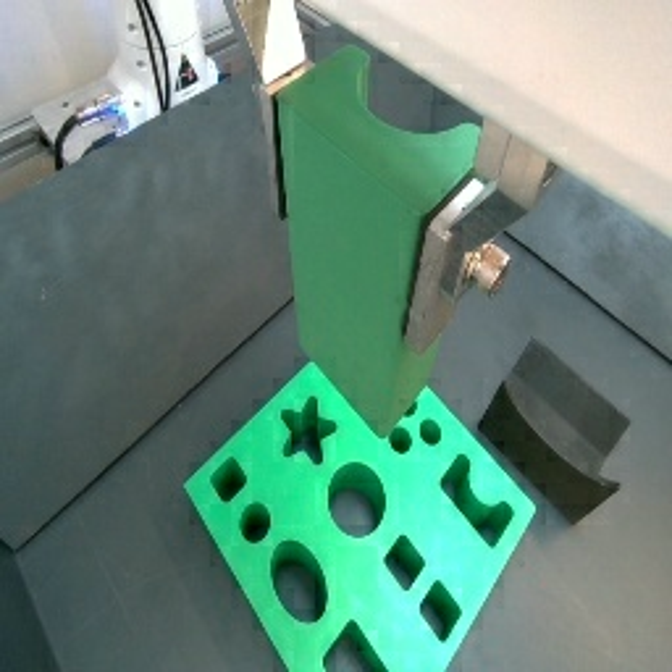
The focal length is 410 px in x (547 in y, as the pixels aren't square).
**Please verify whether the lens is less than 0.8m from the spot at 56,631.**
Yes.

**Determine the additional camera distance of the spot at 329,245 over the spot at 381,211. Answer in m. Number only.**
0.029

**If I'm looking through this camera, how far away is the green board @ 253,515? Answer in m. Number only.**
0.370

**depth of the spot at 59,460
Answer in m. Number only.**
0.401

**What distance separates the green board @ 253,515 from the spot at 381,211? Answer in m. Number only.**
0.303

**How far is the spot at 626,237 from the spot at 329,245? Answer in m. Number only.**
0.669

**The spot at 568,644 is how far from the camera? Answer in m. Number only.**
0.367

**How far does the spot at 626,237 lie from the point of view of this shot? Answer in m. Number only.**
0.627

